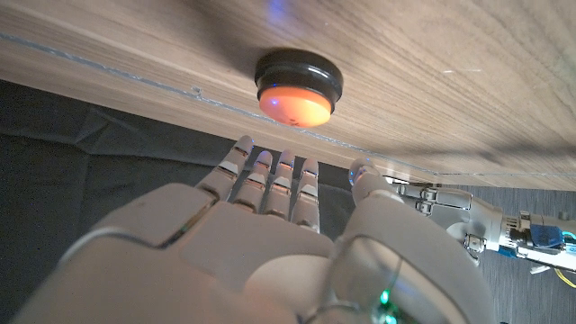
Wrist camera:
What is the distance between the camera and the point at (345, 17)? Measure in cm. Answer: 12.5
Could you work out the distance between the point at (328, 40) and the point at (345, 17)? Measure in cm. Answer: 2.1
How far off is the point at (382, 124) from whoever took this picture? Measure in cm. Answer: 27.6
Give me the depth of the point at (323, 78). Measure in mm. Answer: 169
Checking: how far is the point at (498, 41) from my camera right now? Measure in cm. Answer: 12.3
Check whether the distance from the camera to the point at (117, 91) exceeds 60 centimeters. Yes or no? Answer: No
